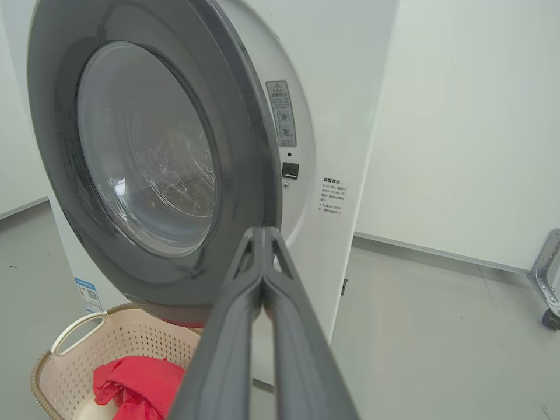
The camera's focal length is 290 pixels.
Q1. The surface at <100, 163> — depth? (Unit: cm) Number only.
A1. 44.9

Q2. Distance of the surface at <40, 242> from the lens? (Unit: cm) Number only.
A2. 90.3

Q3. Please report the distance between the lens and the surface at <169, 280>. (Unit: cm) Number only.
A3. 41.2

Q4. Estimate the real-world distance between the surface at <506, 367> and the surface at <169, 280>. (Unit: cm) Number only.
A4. 75.1

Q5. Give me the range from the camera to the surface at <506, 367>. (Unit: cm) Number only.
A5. 66.7

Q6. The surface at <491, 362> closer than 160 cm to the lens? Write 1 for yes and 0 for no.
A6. 1

